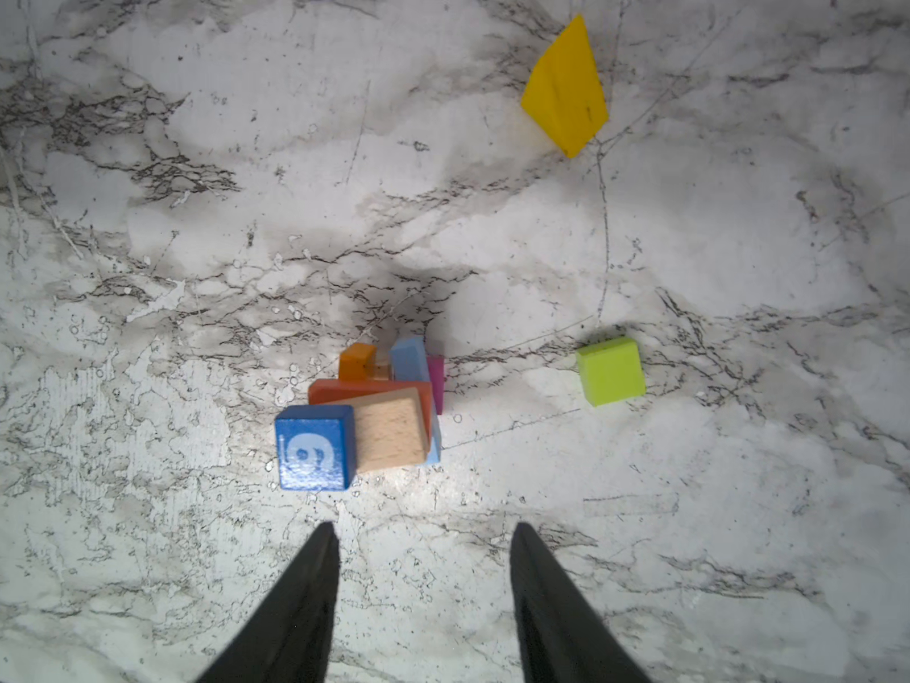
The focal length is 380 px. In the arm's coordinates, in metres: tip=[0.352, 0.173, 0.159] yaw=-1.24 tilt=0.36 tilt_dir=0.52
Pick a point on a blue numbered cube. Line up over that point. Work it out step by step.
Blue numbered cube: pixel (315, 447)
Where the gripper would land: (435, 420)
Error right in the picture ≈ -0.048 m
Error up in the picture ≈ -0.002 m
Picture right, in the arm's axes = (cos(yaw), sin(yaw)) = (cos(-1.24), sin(-1.24)) = (0.325, -0.946)
Picture up, in the arm's axes = (-sin(yaw), cos(yaw)) = (0.946, 0.325)
Move = error right × picture right + error up × picture up = -0.048 × (0.325, -0.946) + (-0.002) × (0.946, 0.325) = (-0.017, 0.045) m
Goal = tip + move = (0.352, 0.173) + (-0.017, 0.045) = (0.335, 0.218) m
Distance to move = √((-0.017)² + 0.045²) = 0.048 m
Lined up already (within 0.02 m)? 0.048 ≥ 0.02, so no
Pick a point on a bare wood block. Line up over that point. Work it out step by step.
Bare wood block: pixel (390, 434)
Where the gripper would land: (435, 420)
Error right in the picture ≈ -0.020 m
Error up in the picture ≈ -0.002 m
Picture right, in the arm's axes = (cos(yaw), sin(yaw)) = (cos(-1.24), sin(-1.24)) = (0.325, -0.946)
Picture up, in the arm's axes = (-sin(yaw), cos(yaw)) = (0.946, 0.325)
Move = error right × picture right + error up × picture up = -0.020 × (0.325, -0.946) + (-0.002) × (0.946, 0.325) = (-0.008, 0.018) m
Goal = tip + move = (0.352, 0.173) + (-0.008, 0.018) = (0.344, 0.191) m
Distance to move = √((-0.008)² + 0.018²) = 0.01970 m
Lined up already (within 0.02 m)? 0.01970 < 0.02, so yes
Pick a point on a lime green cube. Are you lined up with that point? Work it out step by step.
Lime green cube: pixel (611, 371)
Where the gripper would land: (435, 420)
Error right in the picture ≈ 0.098 m
Error up in the picture ≈ 0.013 m
Picture right, in the arm's axes = (cos(yaw), sin(yaw)) = (cos(-1.24), sin(-1.24)) = (0.325, -0.946)
Picture up, in the arm's axes = (-sin(yaw), cos(yaw)) = (0.946, 0.325)
Move = error right × picture right + error up × picture up = 0.098 × (0.325, -0.946) + 0.013 × (0.946, 0.325) = (0.044, -0.088) m
Goal = tip + move = (0.352, 0.173) + (0.044, -0.088) = (0.396, 0.085) m
Distance to move = √(0.044² + (-0.088)²) = 0.098 m
Lined up (within 0.02 m)? 0.098 ≥ 0.02, so no
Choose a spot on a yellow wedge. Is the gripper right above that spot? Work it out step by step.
Yellow wedge: pixel (566, 89)
Where the gripper would land: (435, 420)
Error right in the picture ≈ 0.062 m
Error up in the picture ≈ 0.148 m
Picture right, in the arm's axes = (cos(yaw), sin(yaw)) = (cos(-1.24), sin(-1.24)) = (0.325, -0.946)
Picture up, in the arm's axes = (-sin(yaw), cos(yaw)) = (0.946, 0.325)
Move = error right × picture right + error up × picture up = 0.062 × (0.325, -0.946) + 0.148 × (0.946, 0.325) = (0.160, -0.011) m
Goal = tip + move = (0.352, 0.173) + (0.160, -0.011) = (0.512, 0.162) m
Distance to move = √(0.160² + (-0.011)²) = 0.160 m
Lined up (within 0.02 m)? 0.160 ≥ 0.02, so no
